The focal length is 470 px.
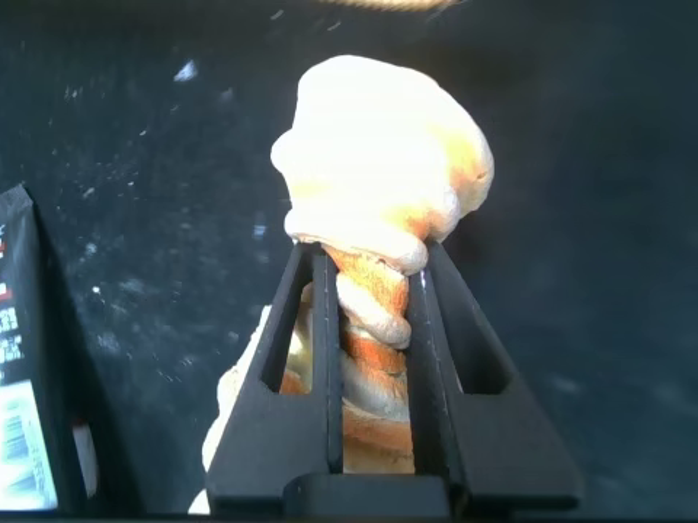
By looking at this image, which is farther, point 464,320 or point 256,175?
point 256,175

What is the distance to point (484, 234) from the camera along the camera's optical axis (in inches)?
6.12

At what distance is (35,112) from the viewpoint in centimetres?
15.1

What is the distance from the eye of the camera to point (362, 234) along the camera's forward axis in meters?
0.10

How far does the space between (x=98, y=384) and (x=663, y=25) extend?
8.61 inches

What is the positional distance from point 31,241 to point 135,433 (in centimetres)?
7.4

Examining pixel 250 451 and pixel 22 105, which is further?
pixel 22 105

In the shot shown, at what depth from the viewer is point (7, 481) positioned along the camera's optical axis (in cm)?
12.4

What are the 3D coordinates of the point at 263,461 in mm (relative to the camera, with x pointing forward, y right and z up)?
(67, -12, -29)

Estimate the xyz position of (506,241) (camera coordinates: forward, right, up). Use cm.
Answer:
(15.6, 5.1, 0.6)

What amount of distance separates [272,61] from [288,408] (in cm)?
11.7

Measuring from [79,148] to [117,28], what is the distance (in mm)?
41

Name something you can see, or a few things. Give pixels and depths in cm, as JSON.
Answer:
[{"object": "ridged bread roll", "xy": [380, 167], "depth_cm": 10.3}]

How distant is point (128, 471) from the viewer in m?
0.16

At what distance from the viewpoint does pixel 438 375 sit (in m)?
0.09

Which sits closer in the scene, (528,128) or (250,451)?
(250,451)

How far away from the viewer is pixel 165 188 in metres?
0.15

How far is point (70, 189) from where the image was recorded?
6.05 inches
